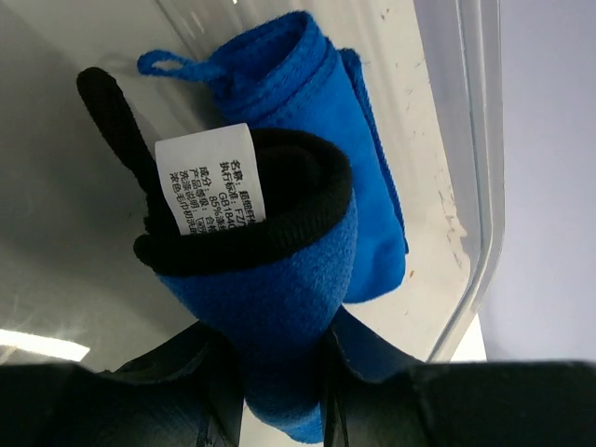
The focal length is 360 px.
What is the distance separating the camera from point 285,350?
0.094 m

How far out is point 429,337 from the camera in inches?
17.22

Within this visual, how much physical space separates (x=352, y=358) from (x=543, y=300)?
18.51 inches

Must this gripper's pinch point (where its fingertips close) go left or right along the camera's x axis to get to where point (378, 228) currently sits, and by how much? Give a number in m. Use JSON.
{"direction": "right", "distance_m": 0.048}

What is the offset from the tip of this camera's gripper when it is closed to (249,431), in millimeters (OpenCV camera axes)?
(-30, 119, 103)

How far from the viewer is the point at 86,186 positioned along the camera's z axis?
135 mm

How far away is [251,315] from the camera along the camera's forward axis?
0.083m

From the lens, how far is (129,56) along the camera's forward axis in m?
0.132

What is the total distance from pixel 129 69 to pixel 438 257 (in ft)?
1.100

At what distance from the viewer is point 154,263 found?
77mm

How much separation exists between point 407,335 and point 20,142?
368 mm

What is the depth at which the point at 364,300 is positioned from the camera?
22.0 centimetres

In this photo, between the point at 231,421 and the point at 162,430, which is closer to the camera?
the point at 162,430

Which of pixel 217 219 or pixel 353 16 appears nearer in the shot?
pixel 217 219

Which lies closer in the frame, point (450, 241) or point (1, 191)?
point (1, 191)

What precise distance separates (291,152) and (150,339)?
0.421 ft

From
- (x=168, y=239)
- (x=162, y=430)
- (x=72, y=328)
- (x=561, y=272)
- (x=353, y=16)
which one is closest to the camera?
(x=162, y=430)

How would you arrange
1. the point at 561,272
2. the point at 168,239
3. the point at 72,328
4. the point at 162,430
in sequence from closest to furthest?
the point at 162,430, the point at 168,239, the point at 72,328, the point at 561,272

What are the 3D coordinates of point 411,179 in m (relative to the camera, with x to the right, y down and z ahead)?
(0.087, -0.038, 0.295)

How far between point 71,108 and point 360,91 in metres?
0.113

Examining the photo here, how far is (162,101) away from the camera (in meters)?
0.145

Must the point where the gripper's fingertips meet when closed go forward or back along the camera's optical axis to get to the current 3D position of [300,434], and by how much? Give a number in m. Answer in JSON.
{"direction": "back", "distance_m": 0.022}

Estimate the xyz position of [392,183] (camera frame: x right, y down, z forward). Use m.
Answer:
(0.050, -0.024, 0.203)

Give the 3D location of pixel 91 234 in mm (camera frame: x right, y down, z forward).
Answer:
(-84, 3, 142)

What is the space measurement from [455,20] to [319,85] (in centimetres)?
16.0

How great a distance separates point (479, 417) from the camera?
31mm

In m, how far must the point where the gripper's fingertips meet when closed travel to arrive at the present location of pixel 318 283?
0.066
